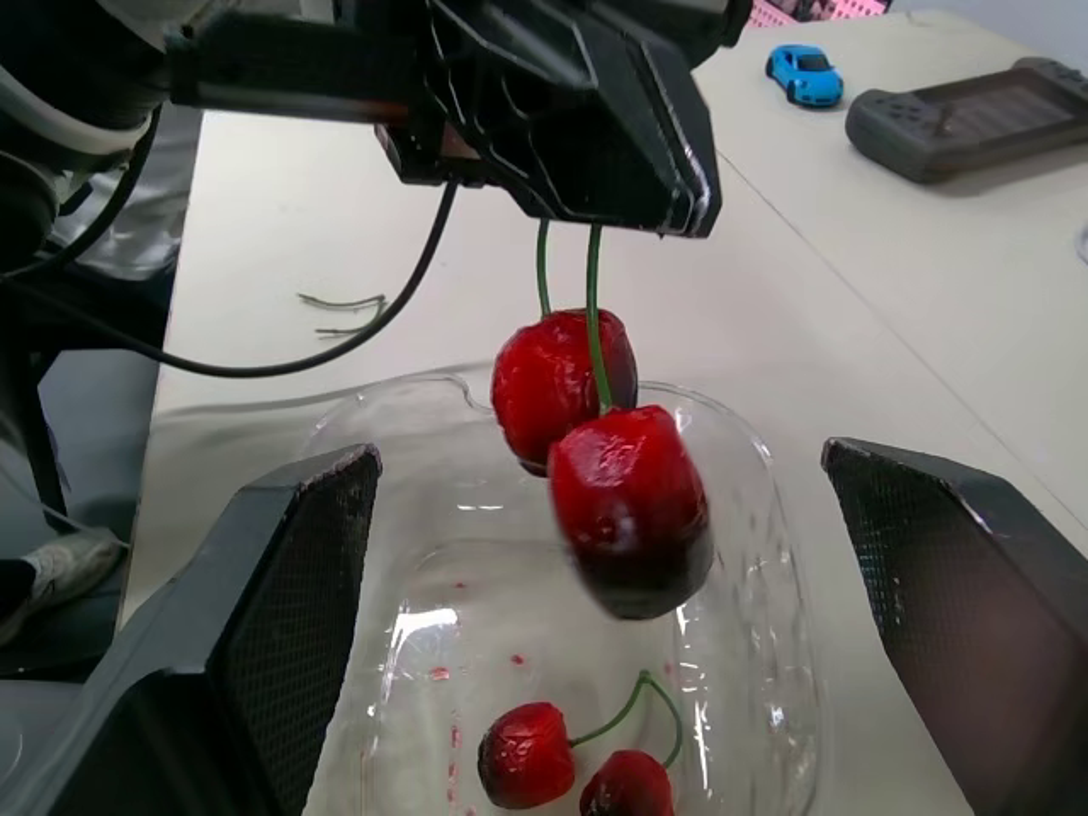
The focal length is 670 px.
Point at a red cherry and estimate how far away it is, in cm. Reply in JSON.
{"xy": [527, 760], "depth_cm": 19.7}
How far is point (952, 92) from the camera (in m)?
0.49
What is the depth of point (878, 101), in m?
0.48
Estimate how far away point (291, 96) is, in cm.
12.3
